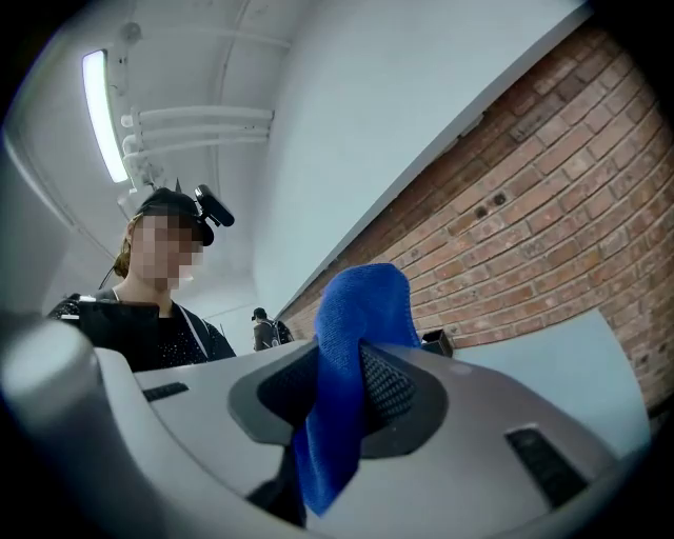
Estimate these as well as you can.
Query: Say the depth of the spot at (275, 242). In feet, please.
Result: Approx. 5.4 ft
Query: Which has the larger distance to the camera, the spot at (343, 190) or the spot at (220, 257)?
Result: The spot at (220, 257)
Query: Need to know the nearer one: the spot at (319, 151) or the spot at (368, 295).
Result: The spot at (368, 295)
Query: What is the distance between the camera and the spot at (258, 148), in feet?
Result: Approx. 5.0 ft
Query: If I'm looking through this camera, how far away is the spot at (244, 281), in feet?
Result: Approx. 12.9 ft
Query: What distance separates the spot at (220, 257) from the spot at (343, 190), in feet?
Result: Approx. 11.8 ft
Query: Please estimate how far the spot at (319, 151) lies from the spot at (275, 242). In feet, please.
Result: Approx. 3.7 ft
